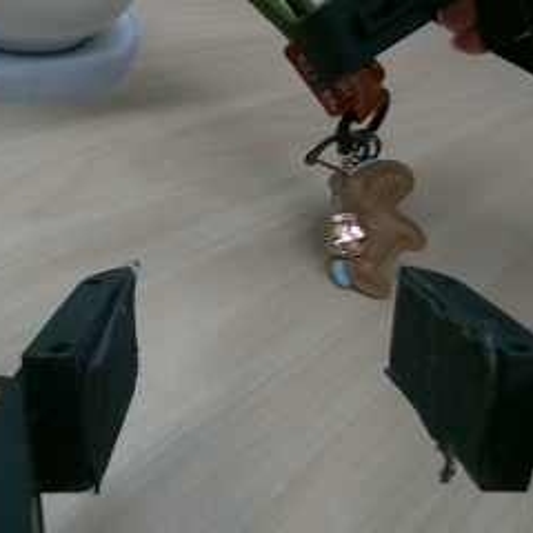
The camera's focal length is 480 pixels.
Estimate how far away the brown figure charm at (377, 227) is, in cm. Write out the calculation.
Real size ≈ 5.6 cm
Opposite edges: (377, 161), (377, 296)
Size in pixels = 296 − 161 = 135 px
Distance from the camera = focal length × real size / size in pixels = 480 × 5.6 / 135 = 19.9 cm
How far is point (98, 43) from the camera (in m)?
0.271
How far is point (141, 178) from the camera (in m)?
0.221
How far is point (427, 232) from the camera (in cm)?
24.8
